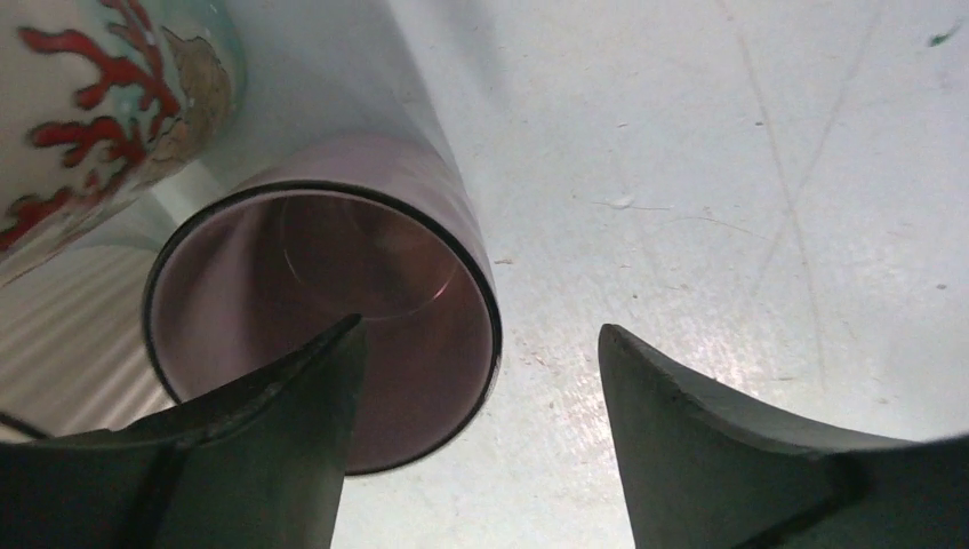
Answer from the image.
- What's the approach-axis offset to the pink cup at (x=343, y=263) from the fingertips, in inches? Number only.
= 2.1
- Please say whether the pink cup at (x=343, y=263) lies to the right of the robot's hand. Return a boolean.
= False
